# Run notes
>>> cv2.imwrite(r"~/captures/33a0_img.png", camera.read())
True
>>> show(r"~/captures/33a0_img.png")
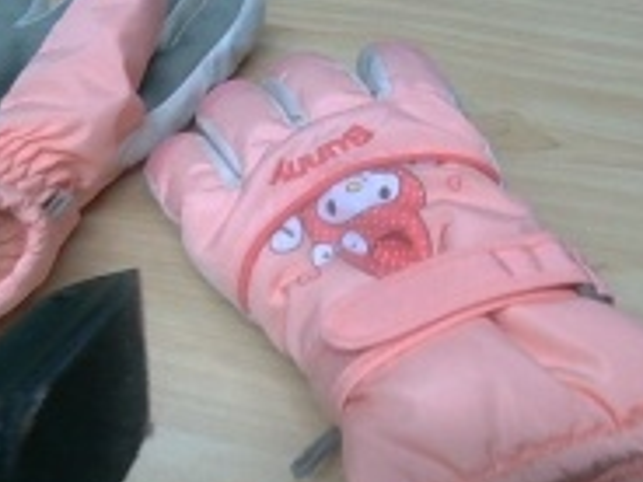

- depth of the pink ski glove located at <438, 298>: 18.2 centimeters
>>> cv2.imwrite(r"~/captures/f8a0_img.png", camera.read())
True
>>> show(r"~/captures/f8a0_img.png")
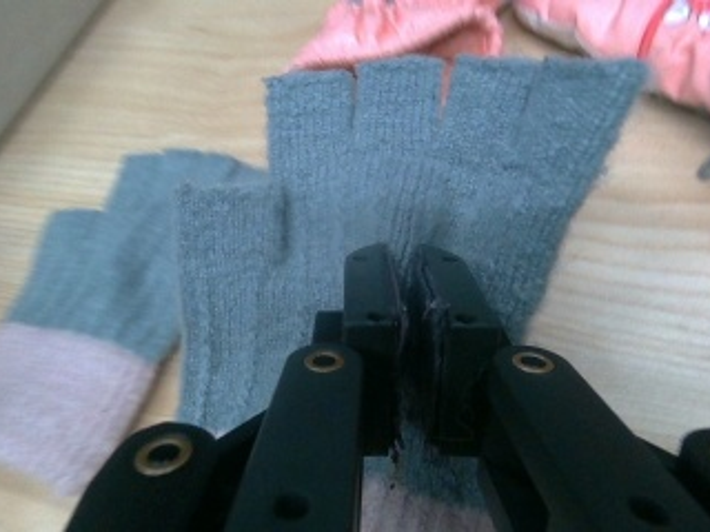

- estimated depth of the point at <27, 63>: 30.3 centimeters
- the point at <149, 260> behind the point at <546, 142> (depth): 10.3 centimeters
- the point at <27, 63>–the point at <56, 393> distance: 23.6 centimeters
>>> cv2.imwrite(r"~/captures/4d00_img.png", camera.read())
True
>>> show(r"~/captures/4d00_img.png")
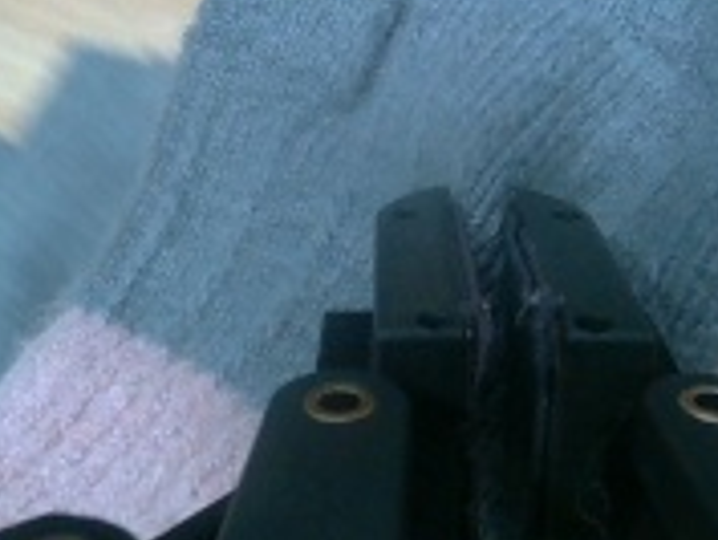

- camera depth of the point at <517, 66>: 12.6 centimeters
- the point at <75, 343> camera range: 18.8 centimeters
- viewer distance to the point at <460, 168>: 12.4 centimeters
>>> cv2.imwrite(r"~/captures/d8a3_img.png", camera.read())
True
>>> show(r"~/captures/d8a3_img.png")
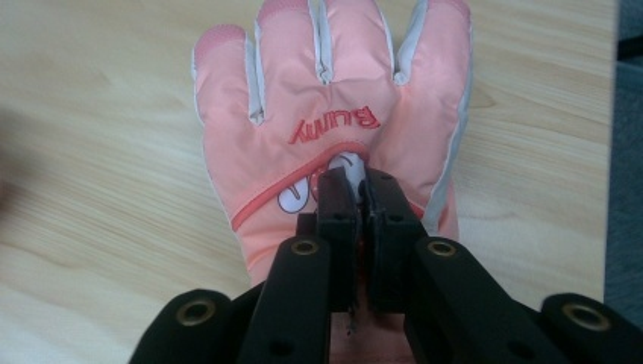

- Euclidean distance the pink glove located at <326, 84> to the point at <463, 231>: 9.3 centimeters
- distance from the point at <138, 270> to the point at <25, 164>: 8.5 centimeters
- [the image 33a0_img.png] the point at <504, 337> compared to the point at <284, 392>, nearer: The point at <504, 337>
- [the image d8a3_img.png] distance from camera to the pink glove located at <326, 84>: 13.6 centimeters
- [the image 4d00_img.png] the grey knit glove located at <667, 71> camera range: 11.8 centimeters
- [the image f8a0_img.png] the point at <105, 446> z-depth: 17.4 centimeters
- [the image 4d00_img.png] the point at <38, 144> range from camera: 24.0 centimeters
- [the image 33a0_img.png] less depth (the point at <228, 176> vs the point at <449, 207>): The point at <449, 207>
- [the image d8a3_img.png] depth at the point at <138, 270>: 14.7 centimeters
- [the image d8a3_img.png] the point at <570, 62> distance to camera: 19.4 centimeters
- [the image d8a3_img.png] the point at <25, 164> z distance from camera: 16.5 centimeters
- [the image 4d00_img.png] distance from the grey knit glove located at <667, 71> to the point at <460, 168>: 3.1 centimeters
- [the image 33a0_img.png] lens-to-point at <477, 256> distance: 19.1 centimeters
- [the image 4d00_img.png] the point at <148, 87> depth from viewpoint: 24.6 centimeters
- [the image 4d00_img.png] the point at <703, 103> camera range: 11.3 centimeters
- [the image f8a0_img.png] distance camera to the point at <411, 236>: 11.7 centimeters
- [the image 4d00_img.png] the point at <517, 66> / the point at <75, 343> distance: 11.3 centimeters
